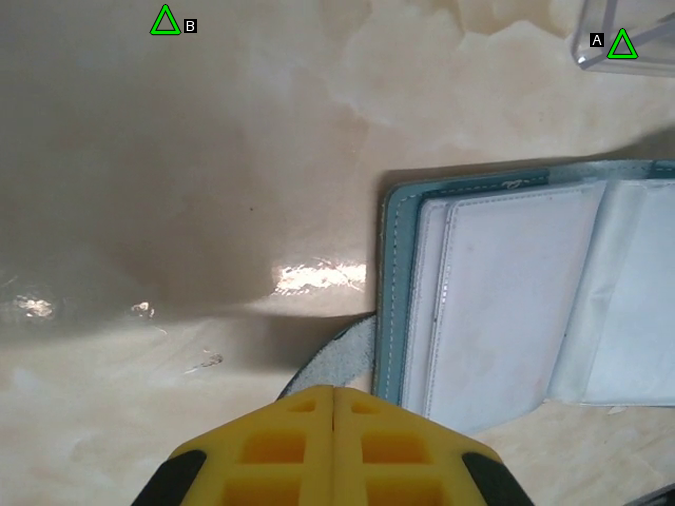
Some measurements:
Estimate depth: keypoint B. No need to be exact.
Around 8 cm
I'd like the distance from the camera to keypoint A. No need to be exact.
Around 12 cm
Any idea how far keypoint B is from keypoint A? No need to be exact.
Around 13 cm
